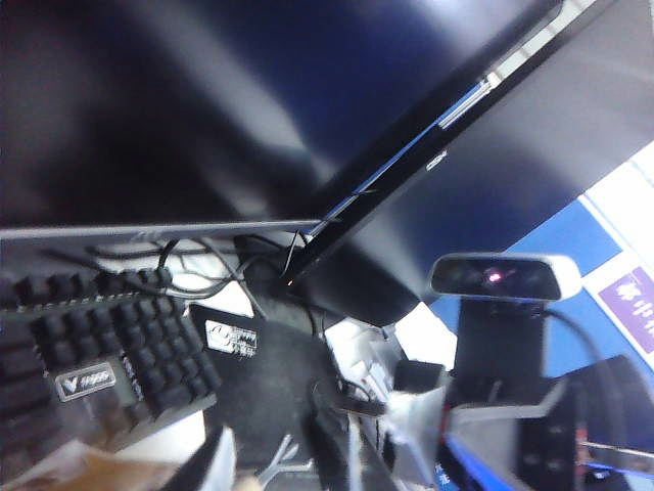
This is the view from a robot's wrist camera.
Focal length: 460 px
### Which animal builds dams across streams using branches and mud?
The beaver

### If you measured from the camera, would the webcam at x=507, y=276 or pixel x=145, y=342 be closer?
The webcam at x=507, y=276

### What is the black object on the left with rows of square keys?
A keyboard

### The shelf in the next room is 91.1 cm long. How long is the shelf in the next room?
The shelf in the next room is 91.1 cm long.

### what is distance of pixel x=271, y=368 to the camera
~545 mm

### How far is the webcam at x=507, y=276 located from pixel x=190, y=105?
~185 mm

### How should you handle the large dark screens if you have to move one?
Hold the frame, don't press the screen

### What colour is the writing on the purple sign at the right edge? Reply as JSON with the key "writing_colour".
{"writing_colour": "white"}

### Checking: how far is pixel x=190, y=105 from my camera right now?
~235 mm

